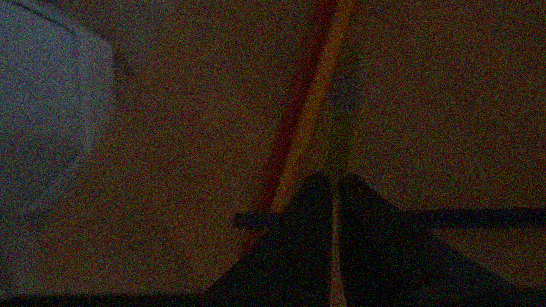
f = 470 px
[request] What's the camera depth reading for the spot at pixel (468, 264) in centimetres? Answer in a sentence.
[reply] The spot at pixel (468, 264) sits 6.6cm from the camera.
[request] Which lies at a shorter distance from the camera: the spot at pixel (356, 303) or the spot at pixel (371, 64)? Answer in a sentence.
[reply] For the spot at pixel (356, 303) versus the spot at pixel (371, 64), closer to the camera is the spot at pixel (356, 303).
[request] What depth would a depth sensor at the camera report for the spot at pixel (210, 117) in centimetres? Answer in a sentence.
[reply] The distance from the camera to the spot at pixel (210, 117) comes out to 24.6cm.
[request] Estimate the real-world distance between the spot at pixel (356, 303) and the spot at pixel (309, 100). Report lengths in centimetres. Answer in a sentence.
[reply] The spot at pixel (356, 303) and the spot at pixel (309, 100) sit about 13.4cm from each other.
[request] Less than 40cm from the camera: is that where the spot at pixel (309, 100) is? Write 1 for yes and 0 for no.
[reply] 1
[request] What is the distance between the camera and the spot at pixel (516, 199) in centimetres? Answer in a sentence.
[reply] The spot at pixel (516, 199) has a depth from the camera of 17.8cm.
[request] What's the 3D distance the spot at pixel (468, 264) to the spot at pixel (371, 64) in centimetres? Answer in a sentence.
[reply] Measured in 3D, the distance from the spot at pixel (468, 264) to the spot at pixel (371, 64) is 14.8cm.
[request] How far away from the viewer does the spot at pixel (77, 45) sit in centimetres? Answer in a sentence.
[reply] The spot at pixel (77, 45) is at a depth of 25.9cm.
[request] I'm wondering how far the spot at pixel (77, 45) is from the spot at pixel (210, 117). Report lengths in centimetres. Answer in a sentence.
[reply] The straight-line distance between the spot at pixel (210, 117) and the spot at pixel (77, 45) is 8.7cm.
